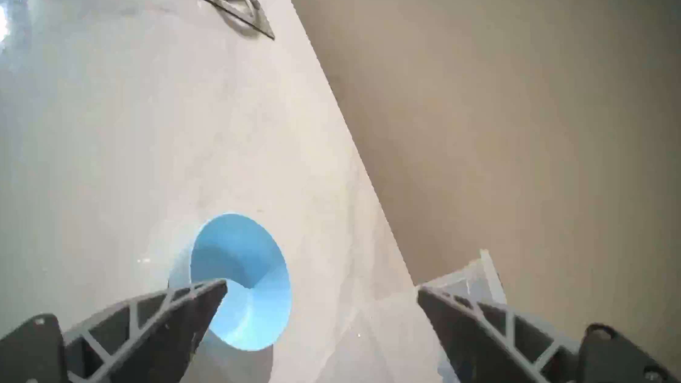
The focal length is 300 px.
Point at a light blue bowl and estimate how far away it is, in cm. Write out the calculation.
Position in the image: (234, 250)
Edge pixels: (197, 235), (283, 329)
Apparent size = sqrt((283 - 197)^2 + (329 - 235)^2) = 127 px
True size: about 11.7 cm
Distance = focal length * true size / apparent size = 300 * 11.7 / 127 = 27.6 cm
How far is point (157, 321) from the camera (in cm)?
7.3
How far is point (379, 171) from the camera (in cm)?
109.5
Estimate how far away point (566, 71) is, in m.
0.793
